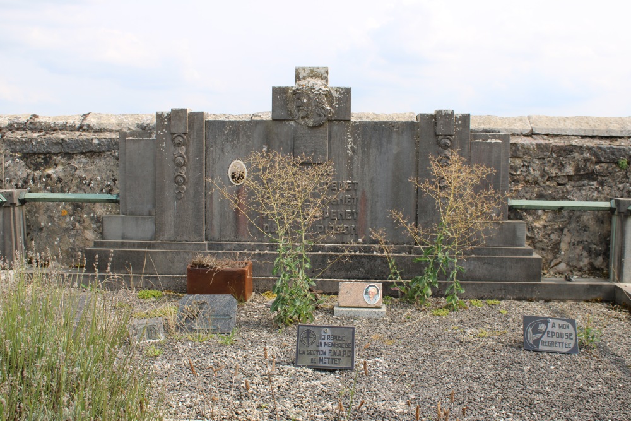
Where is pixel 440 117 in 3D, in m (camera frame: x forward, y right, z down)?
(6.19, 1.39, -1.04)

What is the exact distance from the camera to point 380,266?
247 inches

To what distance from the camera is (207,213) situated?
255 inches

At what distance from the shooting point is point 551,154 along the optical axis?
294 inches

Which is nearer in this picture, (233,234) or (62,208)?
(233,234)

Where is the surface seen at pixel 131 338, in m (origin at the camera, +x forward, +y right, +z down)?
(3.38, -1.12, 0.78)

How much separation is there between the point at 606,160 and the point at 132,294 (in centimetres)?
624

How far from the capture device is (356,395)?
360 centimetres

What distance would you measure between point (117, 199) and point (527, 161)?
5415 millimetres

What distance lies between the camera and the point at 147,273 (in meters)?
6.37

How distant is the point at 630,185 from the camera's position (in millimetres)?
7383

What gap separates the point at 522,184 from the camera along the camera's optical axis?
750 centimetres

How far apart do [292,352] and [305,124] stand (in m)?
2.86

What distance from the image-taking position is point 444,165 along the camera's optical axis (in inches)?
244

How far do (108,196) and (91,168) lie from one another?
93 centimetres

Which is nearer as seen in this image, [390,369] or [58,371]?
[58,371]

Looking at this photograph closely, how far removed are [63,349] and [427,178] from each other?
431 cm

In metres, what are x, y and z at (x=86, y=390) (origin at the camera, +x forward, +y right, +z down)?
(2.69, -1.11, 0.87)

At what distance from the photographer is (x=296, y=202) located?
17.6ft

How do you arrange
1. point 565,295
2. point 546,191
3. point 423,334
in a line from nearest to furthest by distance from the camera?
1. point 423,334
2. point 565,295
3. point 546,191

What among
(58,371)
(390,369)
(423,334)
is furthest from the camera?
(423,334)

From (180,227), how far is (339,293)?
7.04 feet

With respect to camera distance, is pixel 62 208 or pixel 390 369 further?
pixel 62 208
